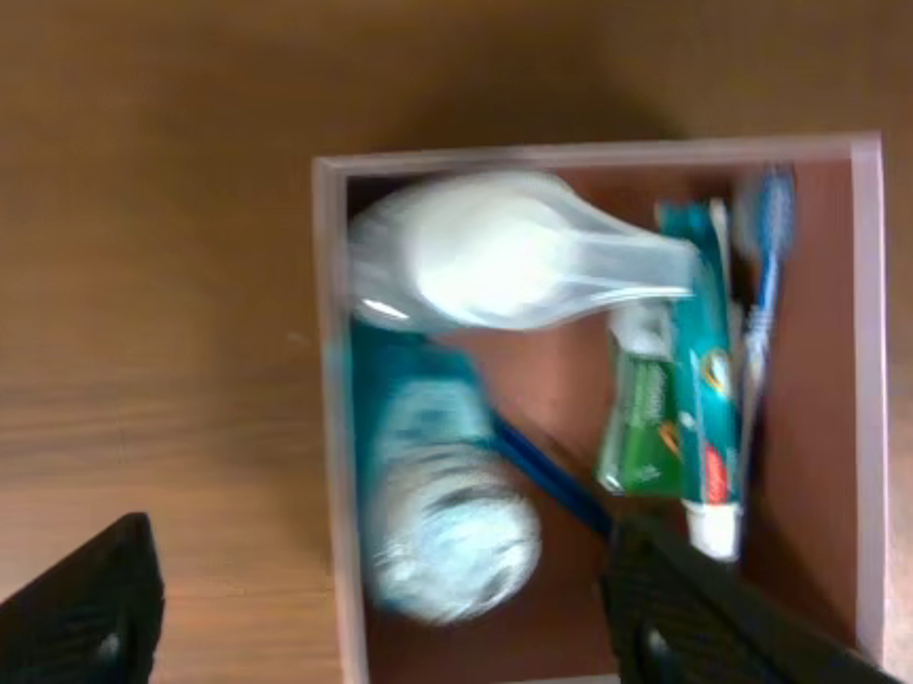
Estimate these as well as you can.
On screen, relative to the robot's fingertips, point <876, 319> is higher.
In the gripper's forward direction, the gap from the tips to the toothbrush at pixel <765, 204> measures 19.5 cm.
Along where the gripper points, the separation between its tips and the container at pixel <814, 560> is 13.4 cm.
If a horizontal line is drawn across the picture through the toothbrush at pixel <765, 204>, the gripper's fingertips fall below it.
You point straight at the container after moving 17.4 cm to the right and 14.4 cm down.
